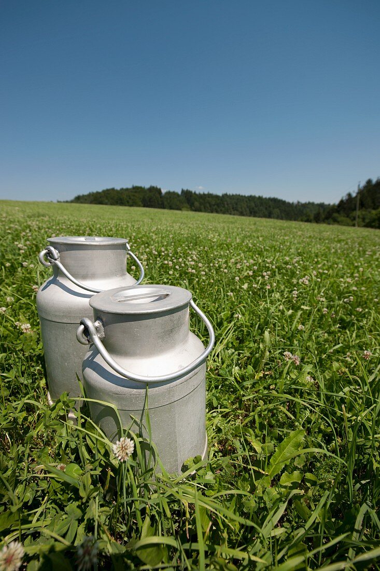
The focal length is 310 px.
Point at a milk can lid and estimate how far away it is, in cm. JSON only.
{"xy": [140, 300], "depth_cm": 58.7}
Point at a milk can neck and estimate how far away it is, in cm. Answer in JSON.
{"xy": [145, 332], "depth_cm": 50.5}
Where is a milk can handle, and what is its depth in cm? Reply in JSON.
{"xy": [131, 376], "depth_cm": 47.6}
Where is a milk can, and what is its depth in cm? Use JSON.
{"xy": [151, 362], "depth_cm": 51.9}
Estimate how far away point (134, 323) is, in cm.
49.7
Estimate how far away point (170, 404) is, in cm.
52.3
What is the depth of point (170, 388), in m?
0.513
